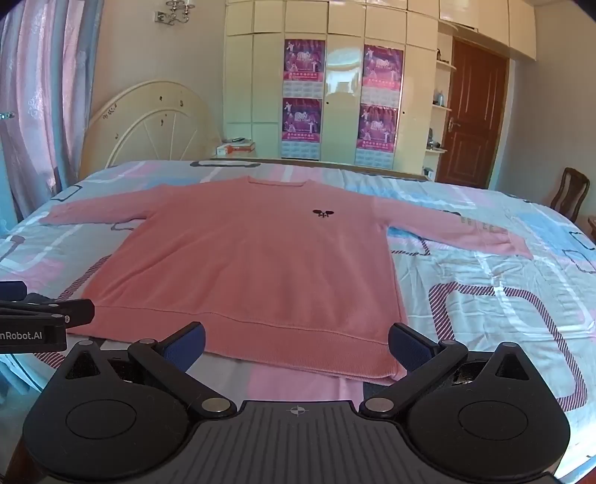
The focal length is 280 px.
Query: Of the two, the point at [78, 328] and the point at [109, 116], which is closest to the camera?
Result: The point at [78, 328].
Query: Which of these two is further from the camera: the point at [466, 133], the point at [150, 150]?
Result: The point at [466, 133].
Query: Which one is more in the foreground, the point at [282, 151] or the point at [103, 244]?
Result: The point at [103, 244].
